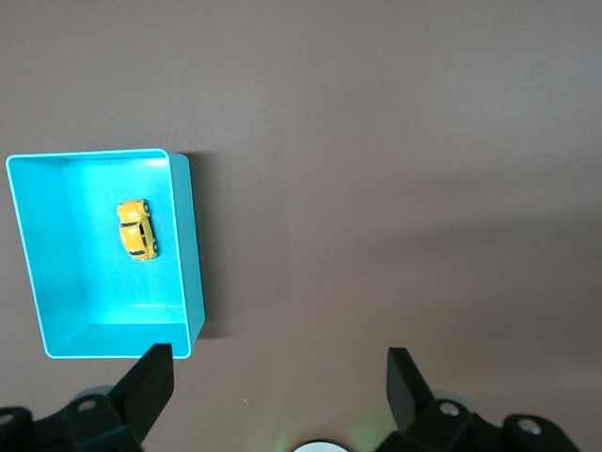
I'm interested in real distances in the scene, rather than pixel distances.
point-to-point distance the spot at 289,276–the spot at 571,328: 49.5cm
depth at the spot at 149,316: 66.6cm
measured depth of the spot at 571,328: 62.3cm
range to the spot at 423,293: 62.5cm
